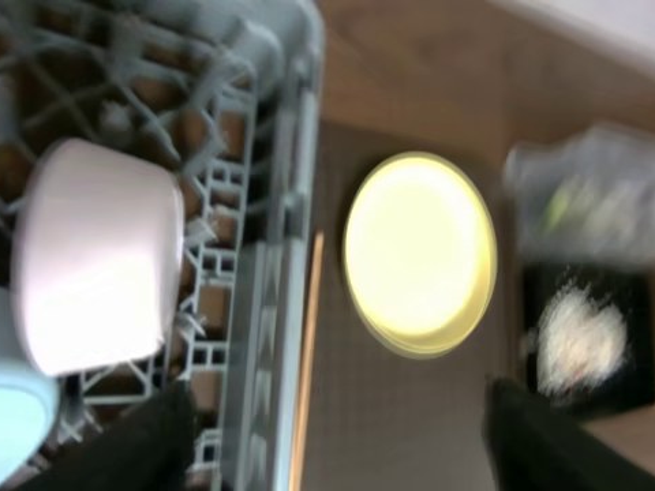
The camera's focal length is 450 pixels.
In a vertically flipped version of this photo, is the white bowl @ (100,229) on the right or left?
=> left
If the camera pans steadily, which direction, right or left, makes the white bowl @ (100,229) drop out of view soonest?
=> right
